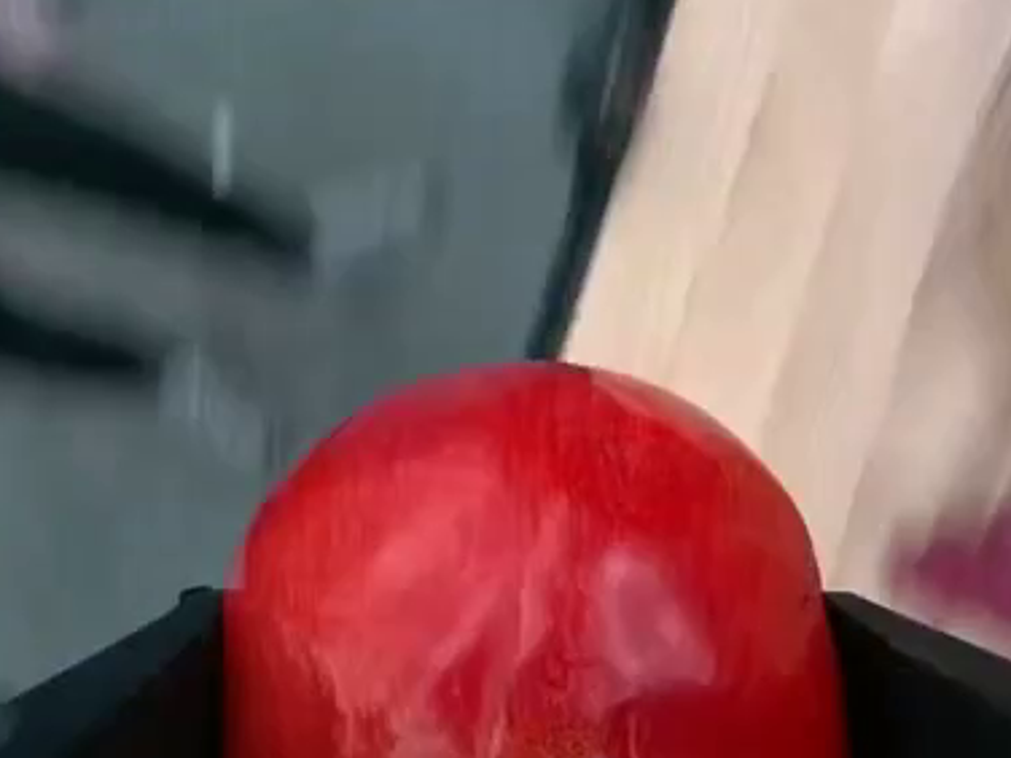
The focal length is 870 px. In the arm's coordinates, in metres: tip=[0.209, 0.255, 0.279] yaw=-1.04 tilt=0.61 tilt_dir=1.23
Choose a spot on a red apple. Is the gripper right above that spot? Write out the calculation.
Red apple: at (541, 756)
Where the gripper would land: (537, 622)
Gap right in the picture ≈ 0.011 m
Gap up in the picture ≈ -0.010 m
Picture right, in the arm's axes = (cos(yaw), sin(yaw)) = (cos(-1.04), sin(-1.04)) = (0.506, -0.862)
Picture up, in the arm's axes = (-sin(yaw), cos(yaw)) = (0.862, 0.506)
Move = gap right × picture right + gap up × picture up = 0.011 × (0.506, -0.862) + (-0.010) × (0.862, 0.506) = (-0.003, -0.015) m
Goal = tip + move = (0.209, 0.255) + (-0.003, -0.015) = (0.206, 0.240) m
Length of the move = √((-0.003)² + (-0.015)²) = 0.015 m
Lined up (within 0.02 m)? 0.015 < 0.02, so yes
